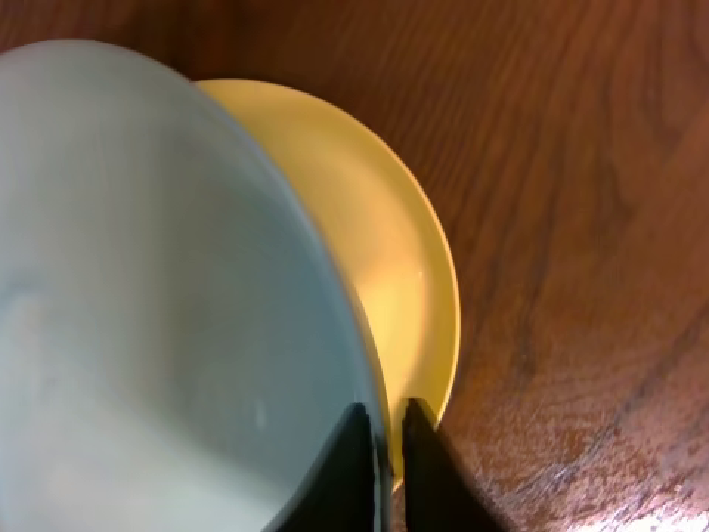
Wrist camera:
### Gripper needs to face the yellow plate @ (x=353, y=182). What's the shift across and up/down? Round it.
Left: 0.01 m, up: 0.02 m.

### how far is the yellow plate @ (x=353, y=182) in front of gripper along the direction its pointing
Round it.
0.11 m.

